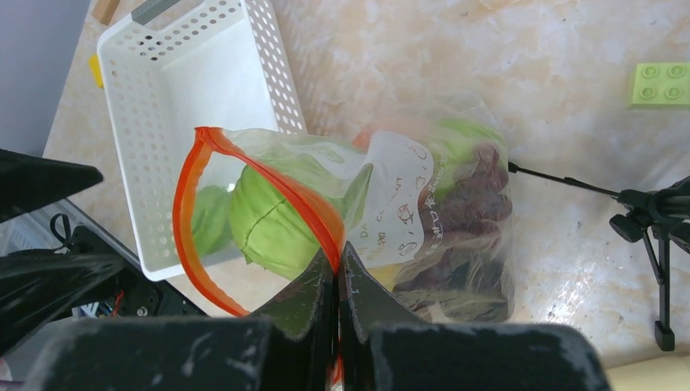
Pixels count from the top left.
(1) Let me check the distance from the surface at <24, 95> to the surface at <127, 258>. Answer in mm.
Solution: 340 mm.
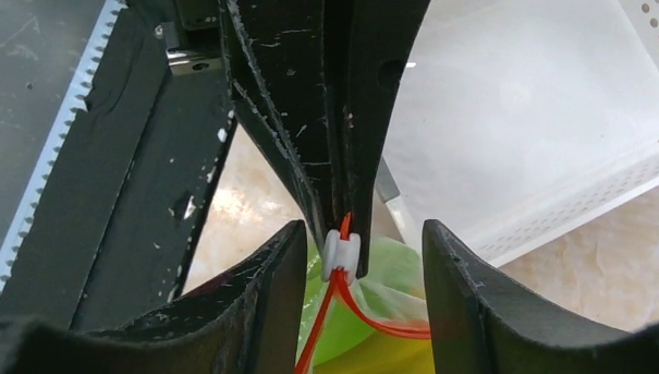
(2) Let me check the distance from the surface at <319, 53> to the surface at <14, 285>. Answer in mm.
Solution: 347 mm.
